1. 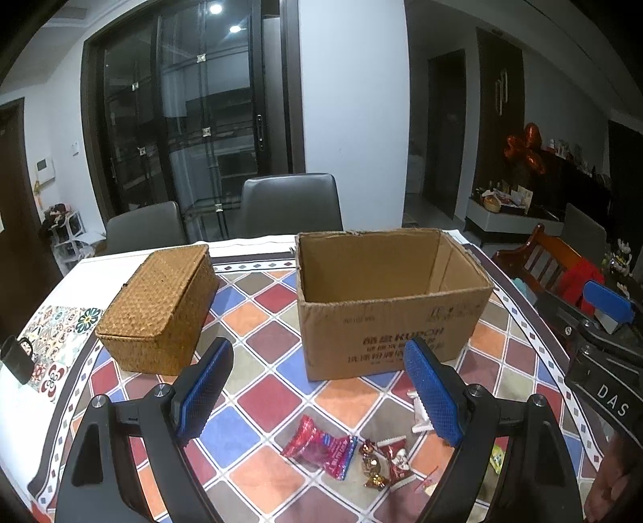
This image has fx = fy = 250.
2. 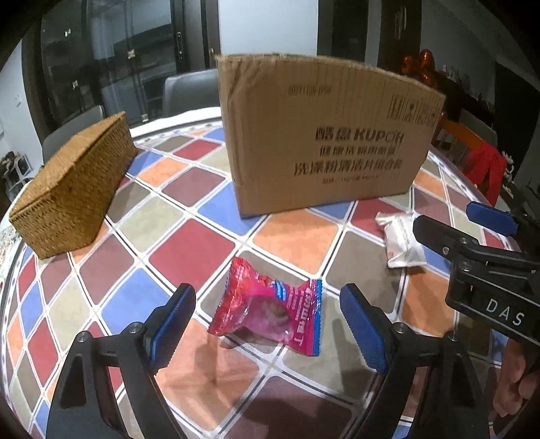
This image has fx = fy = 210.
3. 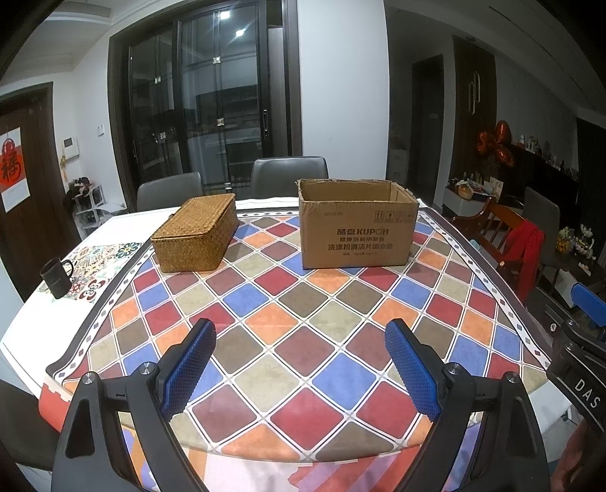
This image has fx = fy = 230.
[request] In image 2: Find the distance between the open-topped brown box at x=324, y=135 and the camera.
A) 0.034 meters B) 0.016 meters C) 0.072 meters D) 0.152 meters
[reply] D) 0.152 meters
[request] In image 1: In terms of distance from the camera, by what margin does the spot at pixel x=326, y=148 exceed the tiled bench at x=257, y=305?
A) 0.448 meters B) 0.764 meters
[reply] B) 0.764 meters
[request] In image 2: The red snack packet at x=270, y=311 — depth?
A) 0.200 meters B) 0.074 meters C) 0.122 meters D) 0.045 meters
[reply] C) 0.122 meters
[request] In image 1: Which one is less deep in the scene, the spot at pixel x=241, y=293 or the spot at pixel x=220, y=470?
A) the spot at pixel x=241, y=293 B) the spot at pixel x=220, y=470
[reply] B) the spot at pixel x=220, y=470
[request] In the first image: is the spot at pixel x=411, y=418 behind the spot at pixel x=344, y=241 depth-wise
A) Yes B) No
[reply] B) No
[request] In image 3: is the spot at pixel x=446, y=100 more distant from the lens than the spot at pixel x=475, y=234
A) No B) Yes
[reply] B) Yes
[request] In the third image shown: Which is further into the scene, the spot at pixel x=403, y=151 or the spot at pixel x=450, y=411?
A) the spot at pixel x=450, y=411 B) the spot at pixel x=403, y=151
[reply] B) the spot at pixel x=403, y=151
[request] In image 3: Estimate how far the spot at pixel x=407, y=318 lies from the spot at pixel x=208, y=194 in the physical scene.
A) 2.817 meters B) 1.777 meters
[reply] B) 1.777 meters
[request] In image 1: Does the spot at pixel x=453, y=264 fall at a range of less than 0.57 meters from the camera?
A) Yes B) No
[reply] A) Yes
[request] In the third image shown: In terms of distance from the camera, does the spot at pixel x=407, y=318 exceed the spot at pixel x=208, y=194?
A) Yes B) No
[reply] B) No
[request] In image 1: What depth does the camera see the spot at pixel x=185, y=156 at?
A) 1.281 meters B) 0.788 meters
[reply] A) 1.281 meters
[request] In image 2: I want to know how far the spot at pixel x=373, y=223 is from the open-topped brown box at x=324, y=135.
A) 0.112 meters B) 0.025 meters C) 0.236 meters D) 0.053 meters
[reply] A) 0.112 meters
